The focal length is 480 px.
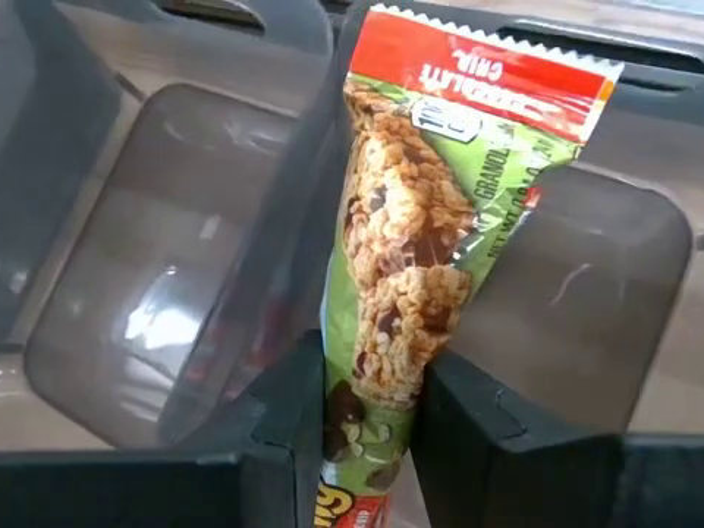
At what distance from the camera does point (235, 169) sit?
228 mm

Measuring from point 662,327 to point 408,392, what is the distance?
14.1 centimetres

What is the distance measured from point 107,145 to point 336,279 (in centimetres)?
20.6

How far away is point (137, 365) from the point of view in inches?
8.64

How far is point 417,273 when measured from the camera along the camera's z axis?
0.09 meters

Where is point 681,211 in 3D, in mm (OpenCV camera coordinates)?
(124, -20, 188)

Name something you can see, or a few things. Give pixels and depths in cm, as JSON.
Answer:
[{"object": "granola bar", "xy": [427, 233], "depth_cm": 8.5}]

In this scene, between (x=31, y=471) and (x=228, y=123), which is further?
(x=228, y=123)

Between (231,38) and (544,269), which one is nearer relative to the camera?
(544,269)

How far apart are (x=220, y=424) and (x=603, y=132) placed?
19.6cm

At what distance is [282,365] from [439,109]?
53mm

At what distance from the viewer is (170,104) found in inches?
9.51

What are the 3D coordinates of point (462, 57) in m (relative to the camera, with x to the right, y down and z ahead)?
(0.019, -0.036, 0.084)

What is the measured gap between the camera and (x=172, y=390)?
0.702 ft

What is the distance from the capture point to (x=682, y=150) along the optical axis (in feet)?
0.63

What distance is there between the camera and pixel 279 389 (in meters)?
0.07

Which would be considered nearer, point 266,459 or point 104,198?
point 266,459

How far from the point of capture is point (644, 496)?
3.8 cm
